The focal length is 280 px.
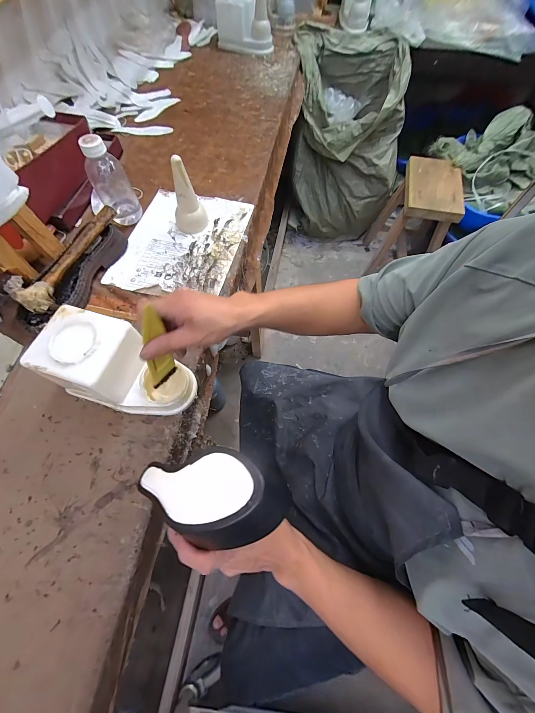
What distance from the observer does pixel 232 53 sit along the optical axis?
3.114 feet

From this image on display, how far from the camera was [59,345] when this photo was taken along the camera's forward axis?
1.196 feet

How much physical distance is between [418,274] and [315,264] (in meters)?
1.182

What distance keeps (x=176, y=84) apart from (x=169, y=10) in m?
0.621

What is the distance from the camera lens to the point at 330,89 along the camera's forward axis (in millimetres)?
1065

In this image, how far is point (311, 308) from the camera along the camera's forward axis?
0.384 metres

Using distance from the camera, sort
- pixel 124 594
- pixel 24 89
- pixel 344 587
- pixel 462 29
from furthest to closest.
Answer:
pixel 462 29
pixel 24 89
pixel 124 594
pixel 344 587

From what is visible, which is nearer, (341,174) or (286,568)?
(286,568)

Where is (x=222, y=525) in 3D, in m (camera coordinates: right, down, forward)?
(-0.037, 0.140, 0.238)

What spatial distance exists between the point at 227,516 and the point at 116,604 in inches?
9.66

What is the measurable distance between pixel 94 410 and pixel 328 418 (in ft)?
1.348

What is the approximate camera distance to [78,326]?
377mm

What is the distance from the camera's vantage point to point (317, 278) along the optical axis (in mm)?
1416

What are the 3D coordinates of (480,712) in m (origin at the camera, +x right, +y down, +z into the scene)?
(0.169, 0.280, 0.230)

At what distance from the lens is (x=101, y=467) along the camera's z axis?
41.2 cm

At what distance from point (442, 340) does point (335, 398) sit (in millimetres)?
324

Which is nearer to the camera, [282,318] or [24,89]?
[282,318]

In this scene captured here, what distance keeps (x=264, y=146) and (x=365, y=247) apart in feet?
2.961

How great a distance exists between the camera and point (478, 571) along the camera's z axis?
0.691 ft

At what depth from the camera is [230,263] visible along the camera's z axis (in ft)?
1.853

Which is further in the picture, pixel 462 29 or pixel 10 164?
pixel 462 29

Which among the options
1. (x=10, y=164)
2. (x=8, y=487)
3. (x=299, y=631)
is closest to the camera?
(x=8, y=487)

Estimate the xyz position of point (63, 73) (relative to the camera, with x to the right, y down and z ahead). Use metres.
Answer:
(-0.562, -0.780, 0.753)
